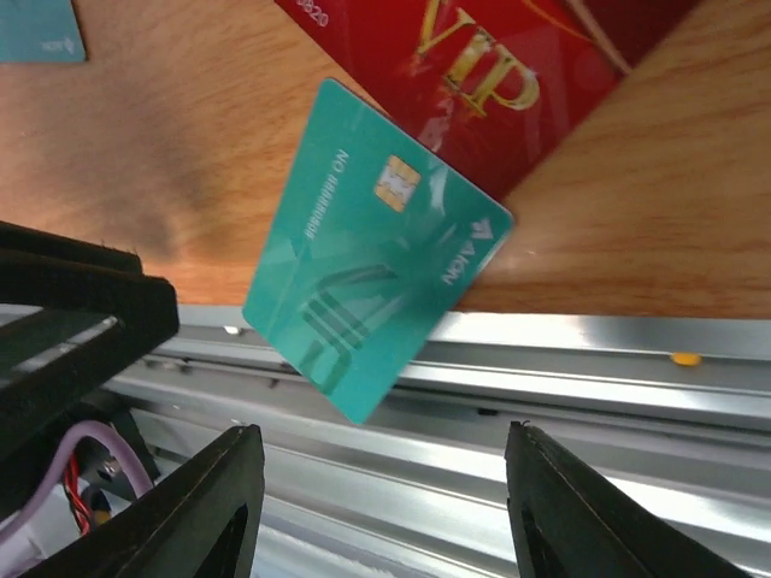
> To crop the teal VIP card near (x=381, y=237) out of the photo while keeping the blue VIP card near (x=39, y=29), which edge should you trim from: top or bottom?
bottom
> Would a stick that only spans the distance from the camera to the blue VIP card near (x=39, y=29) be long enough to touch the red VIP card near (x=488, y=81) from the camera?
yes
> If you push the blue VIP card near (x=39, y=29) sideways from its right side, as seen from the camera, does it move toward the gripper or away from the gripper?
away from the gripper
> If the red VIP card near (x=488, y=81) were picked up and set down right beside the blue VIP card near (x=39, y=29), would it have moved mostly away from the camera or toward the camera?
away from the camera
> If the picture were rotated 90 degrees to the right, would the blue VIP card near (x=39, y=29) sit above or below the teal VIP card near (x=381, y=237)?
above
